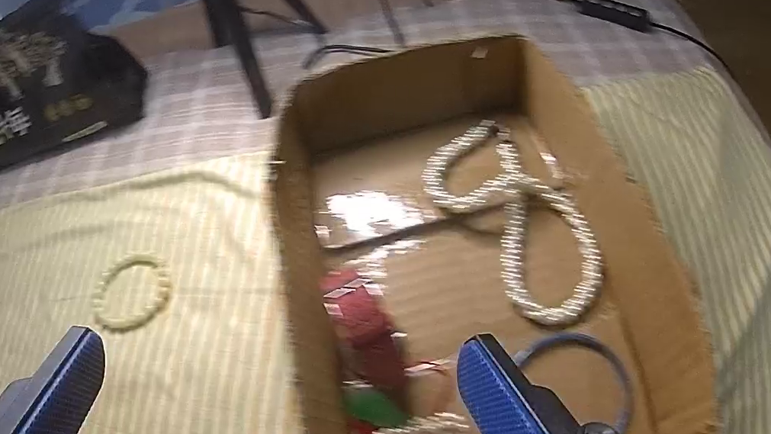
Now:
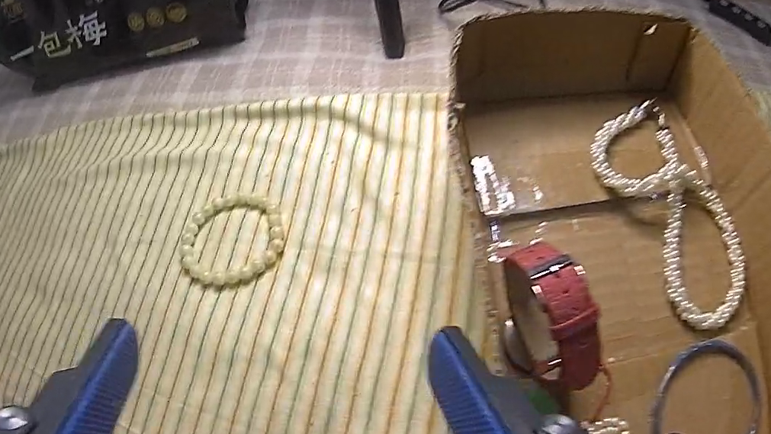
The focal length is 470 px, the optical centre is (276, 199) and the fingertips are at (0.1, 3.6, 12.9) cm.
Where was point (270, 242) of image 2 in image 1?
[159, 290]
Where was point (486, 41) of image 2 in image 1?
[314, 98]
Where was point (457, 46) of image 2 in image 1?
[287, 108]
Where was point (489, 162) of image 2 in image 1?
[332, 201]
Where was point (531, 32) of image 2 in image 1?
[356, 81]
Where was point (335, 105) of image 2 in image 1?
[206, 170]
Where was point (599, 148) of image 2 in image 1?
[432, 172]
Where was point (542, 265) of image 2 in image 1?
[342, 287]
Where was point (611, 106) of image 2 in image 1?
[456, 129]
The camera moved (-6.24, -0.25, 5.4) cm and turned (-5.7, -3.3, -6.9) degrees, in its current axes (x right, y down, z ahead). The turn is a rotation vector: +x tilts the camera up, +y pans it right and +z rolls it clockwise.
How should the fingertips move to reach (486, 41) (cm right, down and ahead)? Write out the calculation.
Same point in image 1: (314, 98)
Lens distortion: too large to triangulate
Estimated depth ≈ 22.6 cm
Right of the camera ≈ 11.4 cm
Down from the camera ≈ -8.6 cm
Offset = (right, down, depth) - fingertips = (11.4, -8.6, 22.6) - (0.1, 3.6, 12.9) = (11.3, -12.2, 9.7) cm
Between the fingers? no
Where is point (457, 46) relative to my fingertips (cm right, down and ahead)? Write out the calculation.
Same point in image 1: (287, 108)
Lens distortion: too large to triangulate
Estimated depth ≈ 21.5 cm
Right of the camera ≈ 9.1 cm
Down from the camera ≈ -7.7 cm
Offset = (right, down, depth) - fingertips = (9.1, -7.7, 21.5) - (0.1, 3.6, 12.9) = (9.0, -11.3, 8.6) cm
Between the fingers? no
